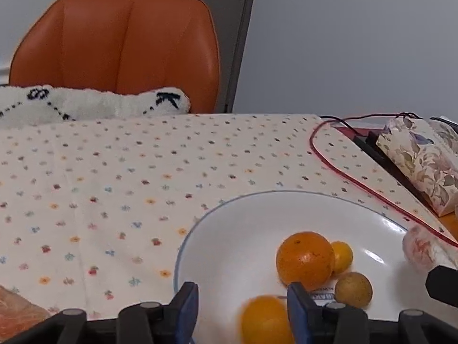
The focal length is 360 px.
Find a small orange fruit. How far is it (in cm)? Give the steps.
Location: (305, 254)
Endpoints: (276, 252), (333, 267)
Size in the image = √((333 − 276)² + (267 − 252)²) = 59 px
Physical size ≈ 4.0 cm
Distance from the camera = focal length × physical size / size in the image = 360 × 4.0 / 59 = 24.4 cm
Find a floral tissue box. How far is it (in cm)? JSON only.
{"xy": [451, 181], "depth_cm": 37.3}
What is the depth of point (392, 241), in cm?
27.9
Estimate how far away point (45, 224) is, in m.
0.261
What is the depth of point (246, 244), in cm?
26.2
